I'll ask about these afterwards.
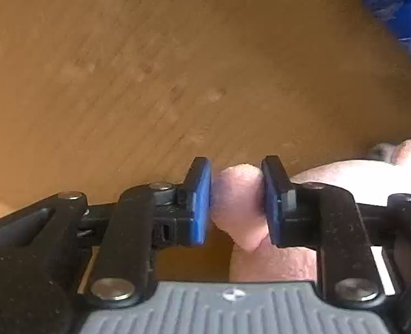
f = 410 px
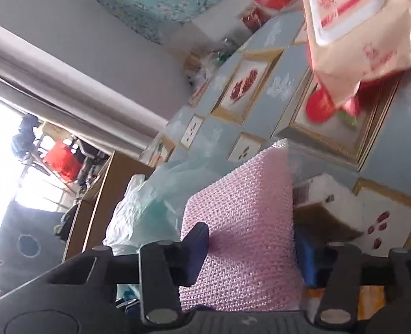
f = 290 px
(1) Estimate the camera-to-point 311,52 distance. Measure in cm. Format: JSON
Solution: {"answer_cm": 24.0}
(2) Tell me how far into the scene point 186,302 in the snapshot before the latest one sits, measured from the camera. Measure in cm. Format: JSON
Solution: {"answer_cm": 6.4}
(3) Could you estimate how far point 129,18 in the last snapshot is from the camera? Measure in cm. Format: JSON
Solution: {"answer_cm": 172.2}
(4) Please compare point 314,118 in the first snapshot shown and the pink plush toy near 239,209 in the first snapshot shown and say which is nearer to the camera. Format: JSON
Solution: {"answer": "pink plush toy near 239,209 in the first snapshot shown"}
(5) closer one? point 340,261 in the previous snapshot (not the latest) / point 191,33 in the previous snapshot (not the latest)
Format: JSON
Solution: {"answer": "point 340,261 in the previous snapshot (not the latest)"}
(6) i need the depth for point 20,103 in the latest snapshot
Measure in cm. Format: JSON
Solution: {"answer_cm": 153.3}
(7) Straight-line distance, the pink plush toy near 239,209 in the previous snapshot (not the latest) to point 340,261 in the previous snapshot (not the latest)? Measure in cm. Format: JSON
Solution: {"answer_cm": 6.6}
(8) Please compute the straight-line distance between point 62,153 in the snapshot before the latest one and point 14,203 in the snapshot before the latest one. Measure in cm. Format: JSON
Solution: {"answer_cm": 4.2}
